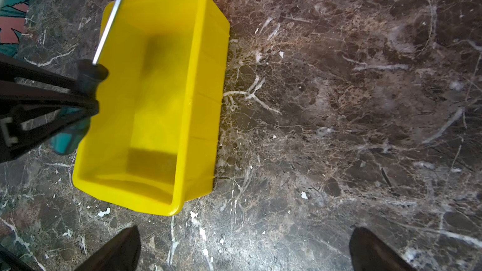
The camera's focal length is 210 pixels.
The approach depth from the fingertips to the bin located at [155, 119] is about 21.3cm.
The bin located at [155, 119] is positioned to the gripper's left.
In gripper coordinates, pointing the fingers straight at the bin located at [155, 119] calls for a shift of 13.1cm to the left and 5.8cm down.
